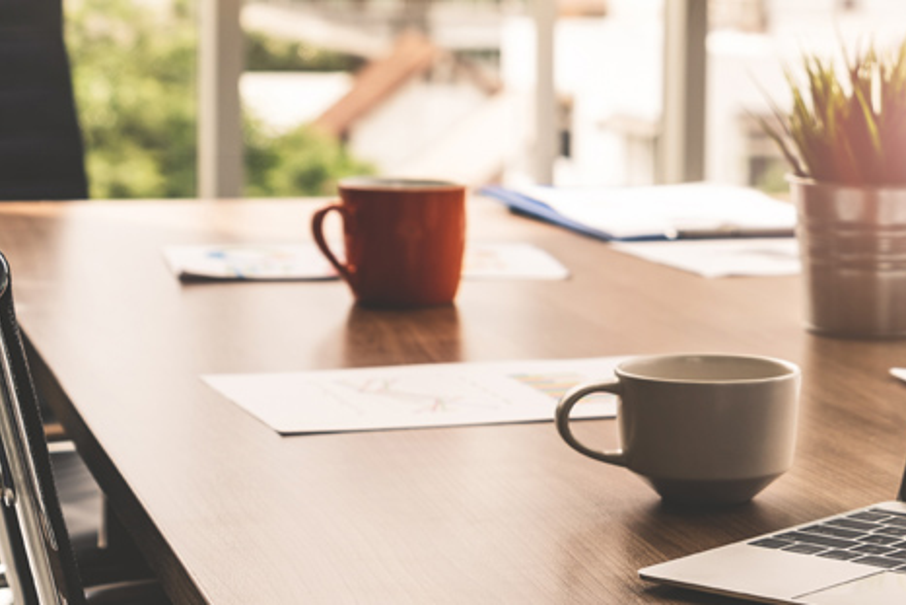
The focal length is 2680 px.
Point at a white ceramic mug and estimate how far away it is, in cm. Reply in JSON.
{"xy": [698, 423], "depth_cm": 142.6}
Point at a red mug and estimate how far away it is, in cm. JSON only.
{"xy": [397, 240], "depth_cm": 205.9}
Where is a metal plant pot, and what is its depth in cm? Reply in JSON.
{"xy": [873, 255], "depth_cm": 196.9}
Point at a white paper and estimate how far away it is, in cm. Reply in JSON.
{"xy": [417, 393], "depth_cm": 169.7}
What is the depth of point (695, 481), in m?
1.418
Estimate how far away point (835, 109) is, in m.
1.924
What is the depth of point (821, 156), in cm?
196.0
